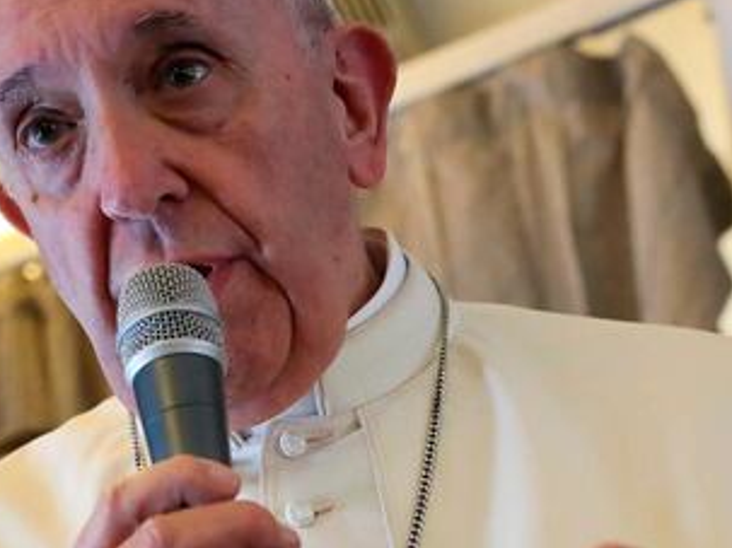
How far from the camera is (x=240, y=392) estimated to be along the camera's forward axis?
1410 mm

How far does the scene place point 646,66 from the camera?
318 centimetres

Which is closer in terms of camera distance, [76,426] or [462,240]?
[76,426]

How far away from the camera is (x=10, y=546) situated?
1579 mm

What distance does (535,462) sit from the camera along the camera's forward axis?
1510 mm

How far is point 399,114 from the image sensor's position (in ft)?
10.8

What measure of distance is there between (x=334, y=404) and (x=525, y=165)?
1.64 m

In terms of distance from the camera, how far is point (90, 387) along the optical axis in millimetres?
3675

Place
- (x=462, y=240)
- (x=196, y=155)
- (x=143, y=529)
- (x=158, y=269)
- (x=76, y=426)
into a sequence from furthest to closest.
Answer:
(x=462, y=240) > (x=76, y=426) > (x=196, y=155) > (x=158, y=269) > (x=143, y=529)

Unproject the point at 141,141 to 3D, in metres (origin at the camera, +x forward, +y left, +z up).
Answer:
(1.40, 0.17, 0.10)

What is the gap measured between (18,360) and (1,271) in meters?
0.34

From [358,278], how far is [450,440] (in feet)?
0.53

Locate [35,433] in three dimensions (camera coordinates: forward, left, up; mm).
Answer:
(3372, 612, -294)

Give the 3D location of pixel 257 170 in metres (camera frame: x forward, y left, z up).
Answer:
(1.44, 0.08, 0.08)

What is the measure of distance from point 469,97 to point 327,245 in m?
1.76

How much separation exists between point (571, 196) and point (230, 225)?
176 cm

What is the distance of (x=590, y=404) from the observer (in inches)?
61.7

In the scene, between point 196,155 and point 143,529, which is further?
point 196,155

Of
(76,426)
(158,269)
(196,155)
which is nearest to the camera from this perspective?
(158,269)

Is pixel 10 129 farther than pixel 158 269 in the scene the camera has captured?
Yes

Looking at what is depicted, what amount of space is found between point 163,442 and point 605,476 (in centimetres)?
54

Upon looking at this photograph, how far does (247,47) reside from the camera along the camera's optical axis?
150 cm

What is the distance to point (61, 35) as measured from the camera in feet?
4.77
